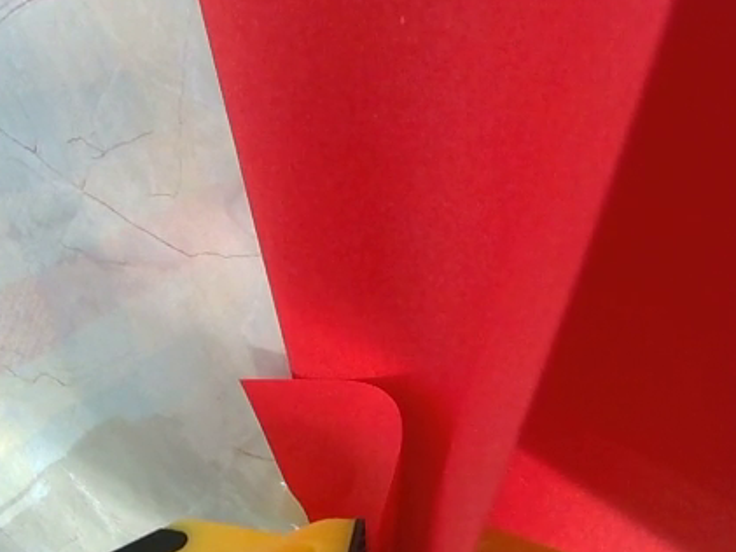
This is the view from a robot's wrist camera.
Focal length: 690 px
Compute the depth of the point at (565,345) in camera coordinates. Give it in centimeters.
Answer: 8.7 centimeters
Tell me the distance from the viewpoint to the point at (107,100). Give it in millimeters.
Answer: 124 millimeters
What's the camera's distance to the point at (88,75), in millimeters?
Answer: 124 millimeters
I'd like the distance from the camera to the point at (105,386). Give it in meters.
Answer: 0.180 meters
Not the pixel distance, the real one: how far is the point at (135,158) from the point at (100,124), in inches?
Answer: 0.4 inches
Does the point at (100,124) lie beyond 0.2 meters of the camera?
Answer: no
